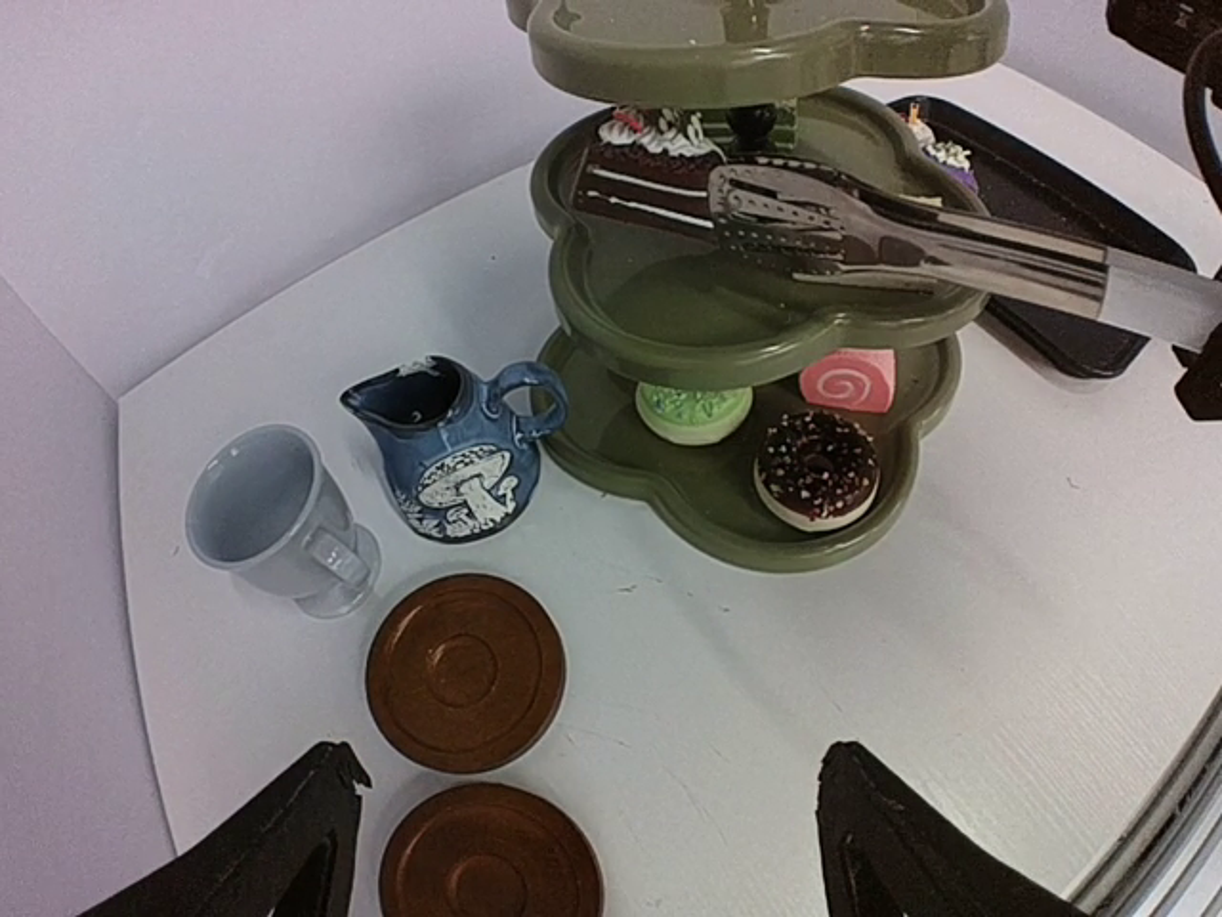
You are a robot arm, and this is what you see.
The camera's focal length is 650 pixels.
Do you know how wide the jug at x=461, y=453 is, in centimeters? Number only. 10.8
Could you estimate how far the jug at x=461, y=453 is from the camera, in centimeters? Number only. 33.3
